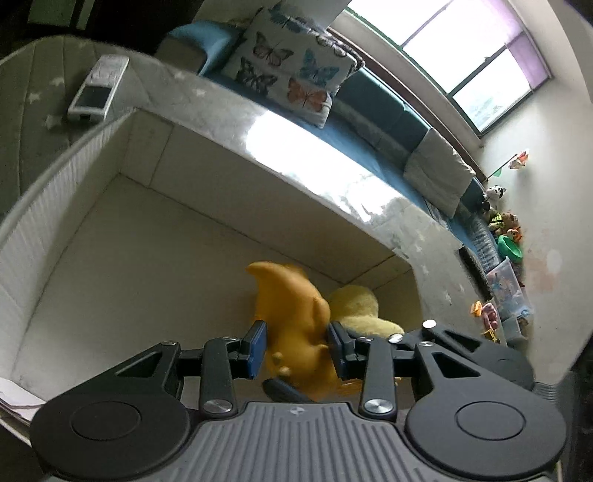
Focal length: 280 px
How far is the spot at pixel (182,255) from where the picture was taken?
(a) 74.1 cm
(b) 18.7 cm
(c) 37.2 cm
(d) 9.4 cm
(b)
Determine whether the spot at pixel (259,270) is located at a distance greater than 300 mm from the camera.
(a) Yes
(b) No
(b)
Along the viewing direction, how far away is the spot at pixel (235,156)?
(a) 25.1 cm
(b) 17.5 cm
(b)
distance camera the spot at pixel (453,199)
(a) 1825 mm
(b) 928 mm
(a)
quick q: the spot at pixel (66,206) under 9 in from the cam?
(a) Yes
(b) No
(a)
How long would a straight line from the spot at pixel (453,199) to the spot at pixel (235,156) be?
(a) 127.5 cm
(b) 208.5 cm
(b)
